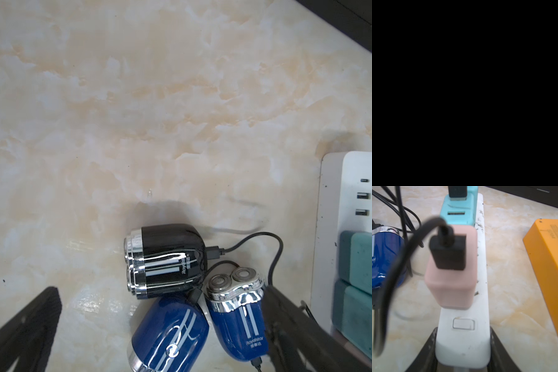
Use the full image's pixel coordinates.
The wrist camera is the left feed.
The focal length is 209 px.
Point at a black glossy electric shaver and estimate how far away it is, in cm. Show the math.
Location: (167, 261)
Edges: (127, 264), (206, 256)
Apparent size = √((206 - 127)² + (264 - 256)²) = 79 px
True size ≈ 6.5 cm
Distance from the camera = focal length · true size / apparent size = 209 · 6.5 / 79 = 17.2 cm
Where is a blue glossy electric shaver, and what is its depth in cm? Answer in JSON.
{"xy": [238, 308], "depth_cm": 17.1}
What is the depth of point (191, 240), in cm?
17.3
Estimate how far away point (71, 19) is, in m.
0.191
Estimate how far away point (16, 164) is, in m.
0.192
